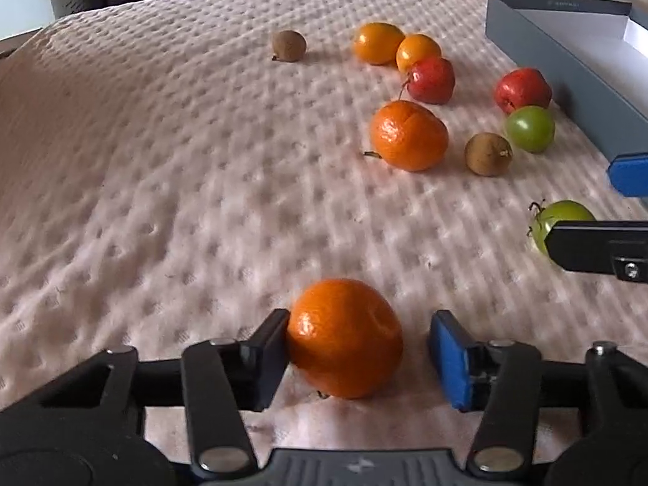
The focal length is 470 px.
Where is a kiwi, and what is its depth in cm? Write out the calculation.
Position in the image: (486, 151)
Edge pixels: (464, 154), (512, 154)
Apparent size = 512 - 464 = 48 px
Actual size ≈ 2.5 cm
Depth = focal length * actual size / apparent size = 470 * 2.5 / 48 = 24.5 cm
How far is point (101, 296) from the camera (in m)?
0.175
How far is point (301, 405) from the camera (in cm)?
14.6
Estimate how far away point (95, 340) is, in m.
0.159
